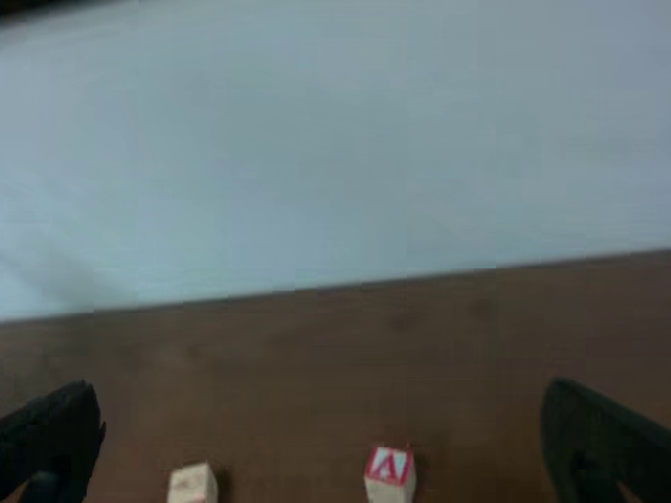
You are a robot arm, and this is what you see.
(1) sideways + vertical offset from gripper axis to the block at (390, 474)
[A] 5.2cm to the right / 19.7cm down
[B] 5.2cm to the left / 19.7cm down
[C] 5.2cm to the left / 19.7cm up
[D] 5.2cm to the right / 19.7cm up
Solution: A
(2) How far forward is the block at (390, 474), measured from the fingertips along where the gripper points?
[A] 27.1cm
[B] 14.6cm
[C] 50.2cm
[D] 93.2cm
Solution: B
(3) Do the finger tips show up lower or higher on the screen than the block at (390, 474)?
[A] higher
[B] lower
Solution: A
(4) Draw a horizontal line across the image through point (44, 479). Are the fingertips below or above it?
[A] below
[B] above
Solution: B
